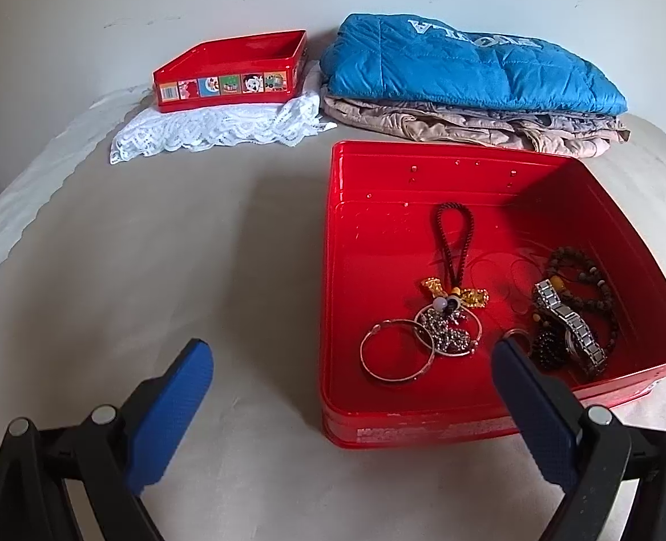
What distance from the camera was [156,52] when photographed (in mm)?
601

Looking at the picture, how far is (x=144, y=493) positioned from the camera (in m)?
0.161

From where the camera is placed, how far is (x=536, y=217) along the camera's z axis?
12.47 inches

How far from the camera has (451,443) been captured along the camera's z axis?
0.180 metres

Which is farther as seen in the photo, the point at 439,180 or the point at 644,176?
the point at 644,176

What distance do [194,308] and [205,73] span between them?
37.1cm

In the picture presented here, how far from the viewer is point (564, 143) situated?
40.0cm

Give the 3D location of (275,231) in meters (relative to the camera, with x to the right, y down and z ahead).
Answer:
(-0.052, -0.034, 0.309)

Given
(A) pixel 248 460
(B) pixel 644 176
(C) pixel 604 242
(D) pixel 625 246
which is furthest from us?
(B) pixel 644 176

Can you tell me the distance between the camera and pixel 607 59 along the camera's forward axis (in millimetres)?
523

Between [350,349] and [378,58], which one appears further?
[378,58]

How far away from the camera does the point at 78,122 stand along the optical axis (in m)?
0.575

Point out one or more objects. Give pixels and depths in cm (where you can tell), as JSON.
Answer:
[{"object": "metal watch", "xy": [570, 322], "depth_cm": 20.7}, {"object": "white lace cloth", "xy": [214, 128]}, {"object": "silver bangle", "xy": [396, 359]}, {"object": "big red tray", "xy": [471, 430], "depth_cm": 16.1}, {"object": "folded blue jacket", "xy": [465, 68], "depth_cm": 38.3}, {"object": "small red tin", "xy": [231, 73], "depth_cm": 43.4}]

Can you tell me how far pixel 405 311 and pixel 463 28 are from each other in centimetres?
63.4

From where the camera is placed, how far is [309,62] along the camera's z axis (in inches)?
23.56

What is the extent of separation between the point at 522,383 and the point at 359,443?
11.4cm

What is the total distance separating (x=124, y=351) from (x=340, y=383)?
16.3cm

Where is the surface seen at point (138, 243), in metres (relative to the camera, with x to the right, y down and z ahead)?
(-0.190, -0.023, 0.304)
